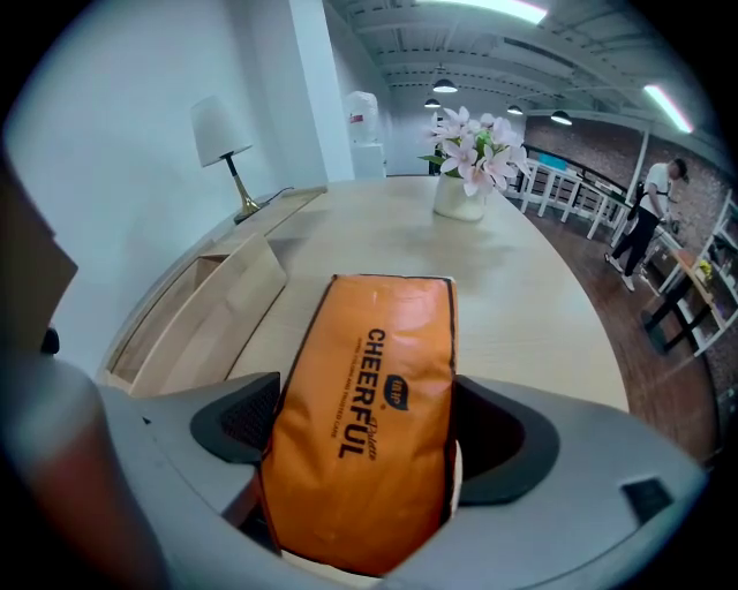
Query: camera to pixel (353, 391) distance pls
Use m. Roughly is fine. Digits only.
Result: 0.08
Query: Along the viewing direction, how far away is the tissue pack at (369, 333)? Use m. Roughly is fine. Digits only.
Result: 0.10
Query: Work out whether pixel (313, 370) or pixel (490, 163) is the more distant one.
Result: pixel (490, 163)
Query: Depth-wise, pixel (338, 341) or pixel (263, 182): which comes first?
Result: pixel (338, 341)
